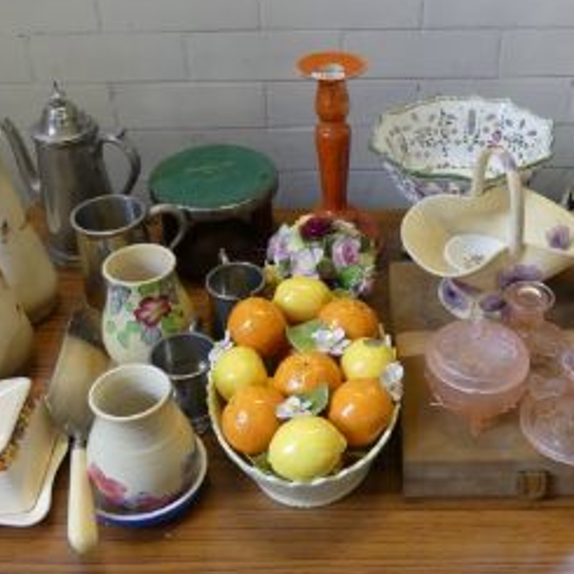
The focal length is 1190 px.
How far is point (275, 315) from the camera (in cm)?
113.0
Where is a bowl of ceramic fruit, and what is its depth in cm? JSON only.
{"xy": [303, 392], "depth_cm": 106.3}
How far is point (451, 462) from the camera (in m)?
1.042
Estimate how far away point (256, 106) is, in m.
1.557
